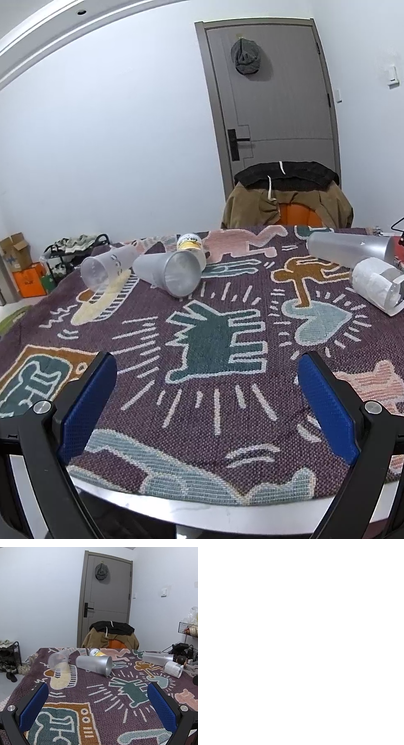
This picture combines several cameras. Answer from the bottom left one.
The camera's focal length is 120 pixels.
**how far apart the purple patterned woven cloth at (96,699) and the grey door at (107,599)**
179.6 centimetres

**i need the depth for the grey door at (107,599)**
186.4 centimetres

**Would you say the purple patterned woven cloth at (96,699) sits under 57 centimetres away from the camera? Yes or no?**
yes

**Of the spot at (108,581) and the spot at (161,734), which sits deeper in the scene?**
the spot at (108,581)

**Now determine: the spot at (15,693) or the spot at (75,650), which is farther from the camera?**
the spot at (75,650)

